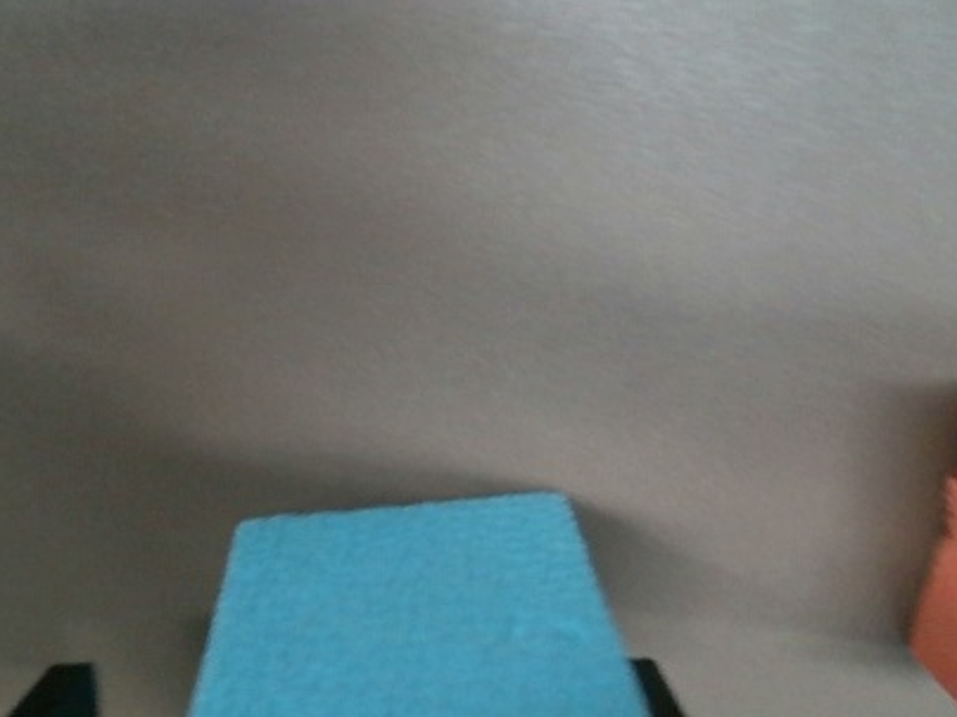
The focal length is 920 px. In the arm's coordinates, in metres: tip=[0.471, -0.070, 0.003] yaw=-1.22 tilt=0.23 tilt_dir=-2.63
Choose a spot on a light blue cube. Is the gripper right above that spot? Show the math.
Light blue cube: at (412, 699)
Where the gripper would land: (356, 645)
Offset right in the image ≈ 0.009 m
Offset up in the image ≈ 0.028 m, ignoring height (the point only appears below the landing spot because of the viewpoint)
Image right, in the arm's axes = (cos(yaw), sin(yaw)) = (cos(-1.22), sin(-1.22)) = (0.344, -0.939)
Image up, in the arm's axes = (-sin(yaw), cos(yaw)) = (0.939, 0.344)
Move = offset right · image right + offset up · image up = 0.009 · (0.344, -0.939) + 0.028 · (0.939, 0.344) = (0.029, 0.001) m
New position = tip + move = (0.471, -0.070) + (0.029, 0.001) = (0.500, -0.069) m
Distance to move = √(0.029² + 0.001²) = 0.029 m
Lined up (within 0.02 m)? 0.029 ≥ 0.02, so no
